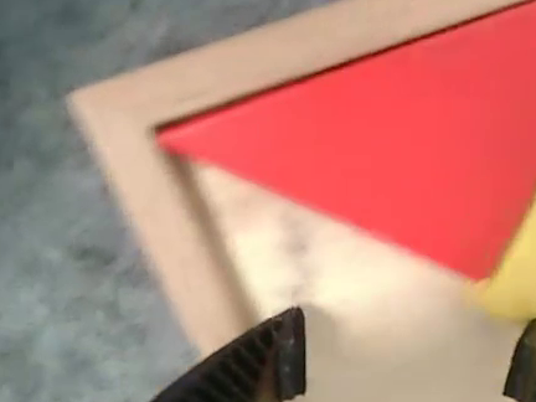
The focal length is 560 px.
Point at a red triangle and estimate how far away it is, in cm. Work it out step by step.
Location: (426, 142)
Edges: (410, 43), (489, 271)
Span in the image = √((489 - 410)² + (271 - 43)²) = 241 px
Actual span ≈ 5.0 cm
Distance from the camera = focal length × actual span / span in the image = 560 × 5.0 / 241 = 11.6 cm
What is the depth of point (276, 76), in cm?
10.3
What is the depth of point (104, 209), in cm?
11.5
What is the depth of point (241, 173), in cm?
10.9
